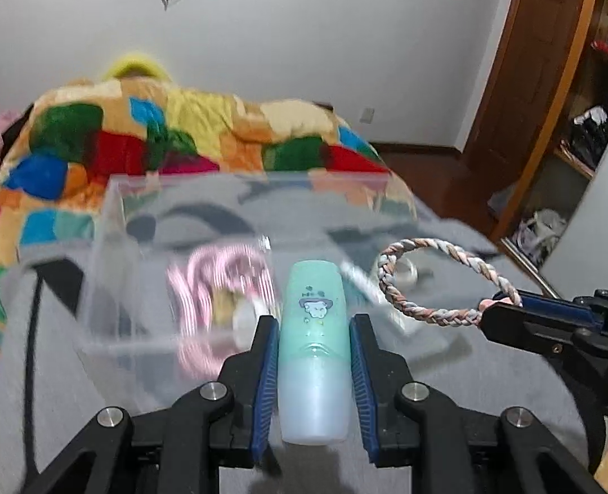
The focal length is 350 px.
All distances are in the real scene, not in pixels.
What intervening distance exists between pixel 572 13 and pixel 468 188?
1.383 m

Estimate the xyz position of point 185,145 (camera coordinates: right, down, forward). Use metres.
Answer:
(-0.272, -0.231, 0.735)

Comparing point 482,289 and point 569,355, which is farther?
point 482,289

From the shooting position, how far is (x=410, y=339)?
0.843ft

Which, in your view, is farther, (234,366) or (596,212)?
(596,212)

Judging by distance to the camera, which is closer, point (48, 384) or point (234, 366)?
point (234, 366)

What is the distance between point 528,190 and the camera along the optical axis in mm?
1269

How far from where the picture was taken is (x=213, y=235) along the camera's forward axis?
30.6cm

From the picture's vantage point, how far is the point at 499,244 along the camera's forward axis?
1.429 m

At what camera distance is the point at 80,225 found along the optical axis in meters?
0.475

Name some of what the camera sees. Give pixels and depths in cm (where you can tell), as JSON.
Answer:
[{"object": "clear plastic bin", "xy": [130, 270]}, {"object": "ring", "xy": [429, 285]}, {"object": "pink rope coil", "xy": [215, 274]}, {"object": "patchwork blanket", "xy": [136, 139], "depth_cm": 62.8}, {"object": "white bottle", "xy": [247, 317]}, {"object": "mint-green bottle", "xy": [312, 342], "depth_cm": 11.7}]

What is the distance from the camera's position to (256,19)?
139.1 centimetres

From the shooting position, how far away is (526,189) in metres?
1.255

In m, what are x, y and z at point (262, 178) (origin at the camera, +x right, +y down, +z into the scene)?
(-0.035, -0.057, 0.283)

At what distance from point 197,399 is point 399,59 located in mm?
2148

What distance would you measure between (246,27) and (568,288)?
6.141 ft

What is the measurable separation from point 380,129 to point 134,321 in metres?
2.132

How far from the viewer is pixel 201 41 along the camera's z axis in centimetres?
137.7
